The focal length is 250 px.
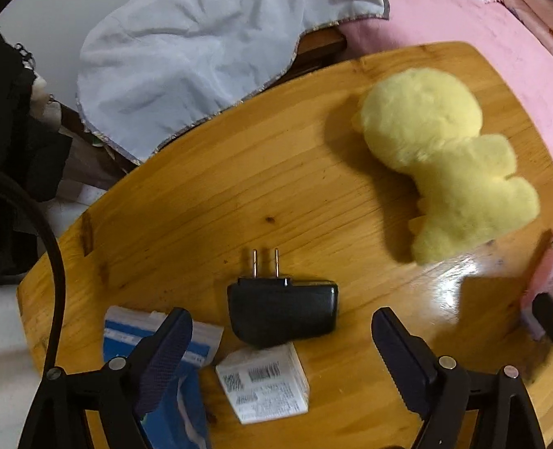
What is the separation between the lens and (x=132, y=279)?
0.516 feet

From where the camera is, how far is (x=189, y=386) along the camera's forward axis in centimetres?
11.6

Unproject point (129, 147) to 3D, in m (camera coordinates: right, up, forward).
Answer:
(-0.229, 0.124, 0.333)

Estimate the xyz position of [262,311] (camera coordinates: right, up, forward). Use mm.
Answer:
(-7, -43, 119)

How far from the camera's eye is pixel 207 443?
108 mm

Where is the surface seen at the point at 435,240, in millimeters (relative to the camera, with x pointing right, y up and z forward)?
(80, -7, 108)

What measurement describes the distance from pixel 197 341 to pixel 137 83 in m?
0.349

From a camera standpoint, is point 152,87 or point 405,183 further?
point 152,87

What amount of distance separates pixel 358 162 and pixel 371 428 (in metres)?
0.174

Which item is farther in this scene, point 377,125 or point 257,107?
point 257,107

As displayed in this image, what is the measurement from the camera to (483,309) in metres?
0.116

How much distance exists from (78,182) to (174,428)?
24.89 inches

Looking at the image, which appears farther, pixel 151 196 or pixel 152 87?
pixel 152 87

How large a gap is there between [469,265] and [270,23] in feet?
1.278

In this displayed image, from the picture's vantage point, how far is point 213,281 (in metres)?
0.148

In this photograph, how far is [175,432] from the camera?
0.312ft

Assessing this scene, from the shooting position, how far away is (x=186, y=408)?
0.109 meters

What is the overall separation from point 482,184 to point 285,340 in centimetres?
12.1

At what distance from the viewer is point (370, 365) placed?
12.5cm

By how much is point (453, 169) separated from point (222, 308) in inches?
5.77

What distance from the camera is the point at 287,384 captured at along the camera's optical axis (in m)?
0.104
